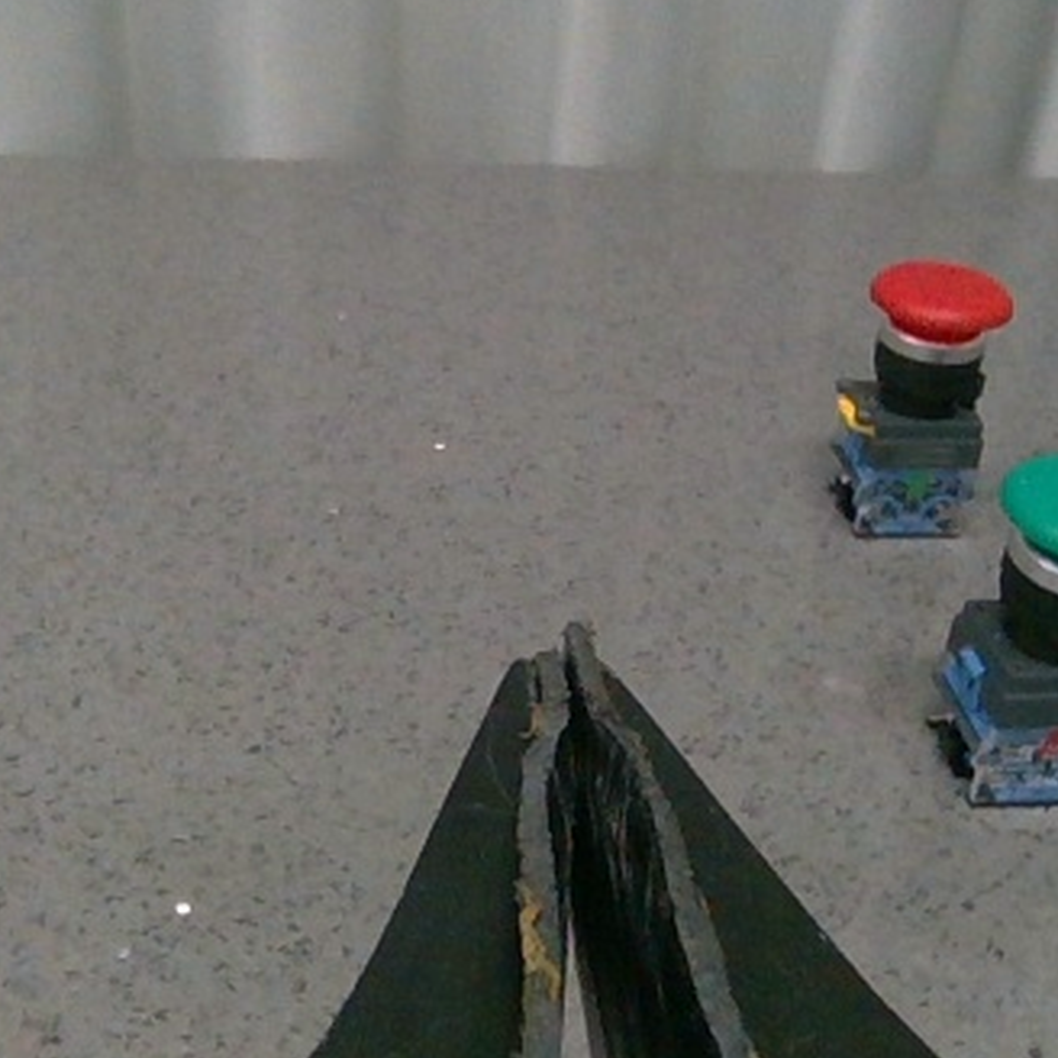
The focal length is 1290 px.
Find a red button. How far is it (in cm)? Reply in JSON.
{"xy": [940, 298], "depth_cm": 35.3}
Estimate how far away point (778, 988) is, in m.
0.066
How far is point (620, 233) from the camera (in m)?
0.592
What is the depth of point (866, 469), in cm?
37.2
